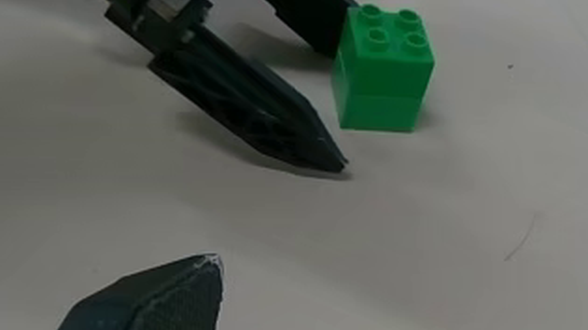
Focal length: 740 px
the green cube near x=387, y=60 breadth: 0.04 m
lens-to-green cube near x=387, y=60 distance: 0.27 m
